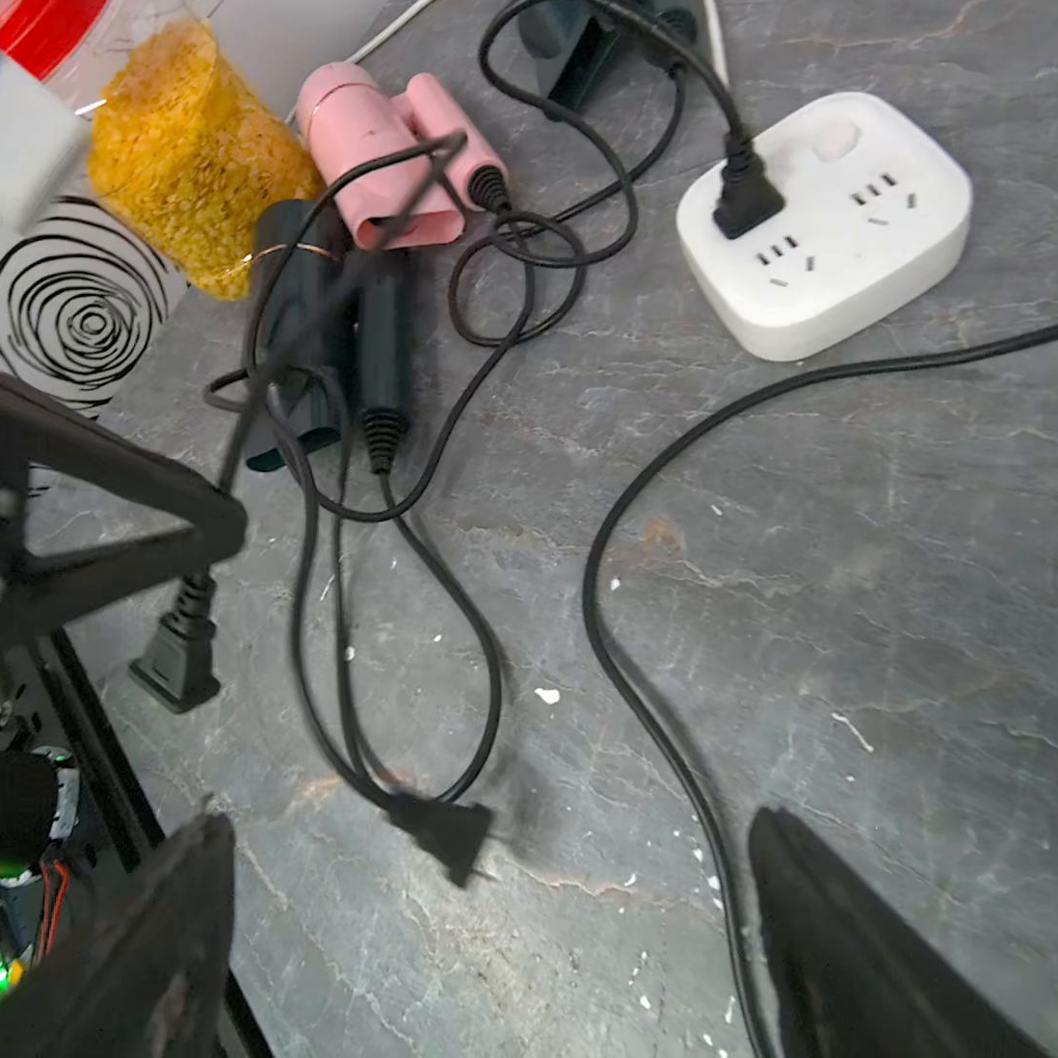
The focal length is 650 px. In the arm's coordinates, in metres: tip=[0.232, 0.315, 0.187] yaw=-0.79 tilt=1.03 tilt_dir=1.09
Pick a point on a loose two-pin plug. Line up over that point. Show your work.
Loose two-pin plug: pixel (447, 836)
Spot straight below the gripper: (709, 853)
Offset right in the image ≈ -0.108 m
Offset up in the image ≈ 0.004 m
Image right, in the arm's axes = (cos(yaw), sin(yaw)) = (cos(-0.79), sin(-0.79)) = (0.704, -0.710)
Image up, in the arm's axes = (-sin(yaw), cos(yaw)) = (0.710, 0.704)
Move = offset right × image right + offset up × image up = -0.108 × (0.704, -0.710) + 0.004 × (0.710, 0.704) = (-0.073, 0.079) m
Goal = tip + move = (0.232, 0.315) + (-0.073, 0.079) = (0.159, 0.394) m
Distance to move = √((-0.073)² + 0.079²) = 0.108 m
Lined up before the move (within 0.02 m)? 0.108 ≥ 0.02, so no
